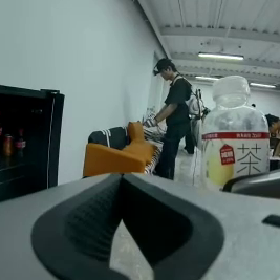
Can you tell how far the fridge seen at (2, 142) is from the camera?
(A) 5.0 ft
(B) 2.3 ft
B
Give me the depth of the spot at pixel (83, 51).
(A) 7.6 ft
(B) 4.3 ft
B
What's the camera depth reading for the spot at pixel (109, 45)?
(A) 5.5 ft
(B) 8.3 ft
A
